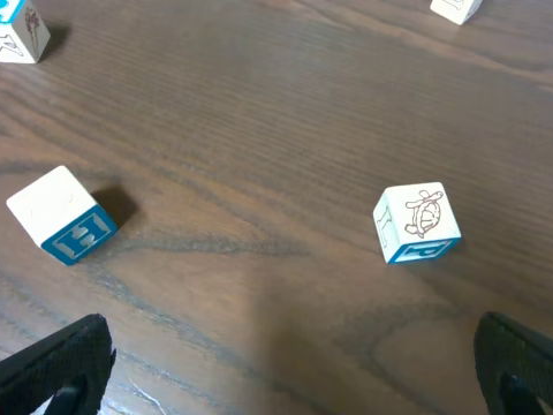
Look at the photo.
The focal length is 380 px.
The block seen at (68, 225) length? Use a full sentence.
End to end, the block seen at (68, 225) spans about 1.6 in.
